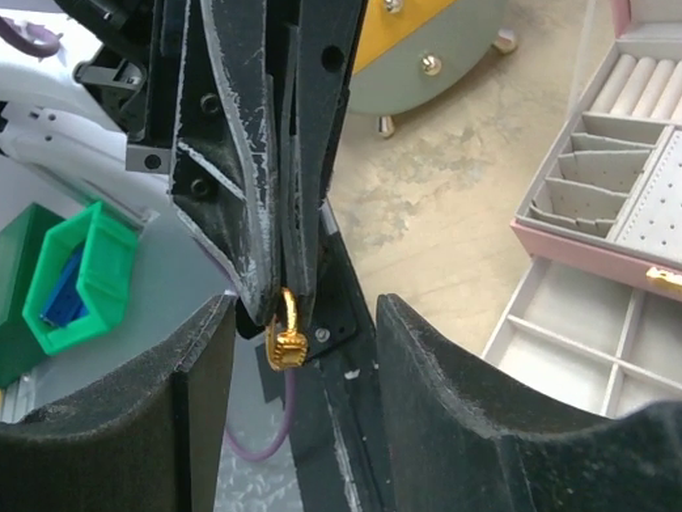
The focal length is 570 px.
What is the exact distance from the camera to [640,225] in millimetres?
366

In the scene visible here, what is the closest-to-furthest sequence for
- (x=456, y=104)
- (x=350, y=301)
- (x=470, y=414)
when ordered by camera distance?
(x=470, y=414)
(x=350, y=301)
(x=456, y=104)

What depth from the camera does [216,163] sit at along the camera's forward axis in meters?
0.181

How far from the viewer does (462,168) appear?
567 millimetres

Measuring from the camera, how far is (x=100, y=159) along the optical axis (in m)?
0.467

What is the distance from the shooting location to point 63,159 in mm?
469

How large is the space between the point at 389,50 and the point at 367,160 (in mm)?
133

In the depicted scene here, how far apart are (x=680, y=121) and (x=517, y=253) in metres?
0.154

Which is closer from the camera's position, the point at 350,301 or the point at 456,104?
the point at 350,301

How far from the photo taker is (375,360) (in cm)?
50.9

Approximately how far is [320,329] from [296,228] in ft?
1.330

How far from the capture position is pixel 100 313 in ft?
2.291

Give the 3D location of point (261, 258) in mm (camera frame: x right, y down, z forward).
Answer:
(-21, 1, 147)

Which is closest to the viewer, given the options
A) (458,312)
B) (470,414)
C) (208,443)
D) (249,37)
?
(470,414)

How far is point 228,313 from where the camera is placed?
0.421 feet

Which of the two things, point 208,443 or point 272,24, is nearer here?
point 208,443

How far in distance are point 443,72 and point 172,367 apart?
0.550 m

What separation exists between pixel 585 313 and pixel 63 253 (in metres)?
0.689

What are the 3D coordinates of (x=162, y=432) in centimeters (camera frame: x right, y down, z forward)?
(-2.4, 2.4, 7.5)

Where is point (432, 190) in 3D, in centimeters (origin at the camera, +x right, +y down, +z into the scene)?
(9.1, -6.6, 57.4)

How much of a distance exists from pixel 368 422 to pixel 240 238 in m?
0.349

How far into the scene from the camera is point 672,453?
0.113 ft

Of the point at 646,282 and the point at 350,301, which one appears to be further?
the point at 350,301
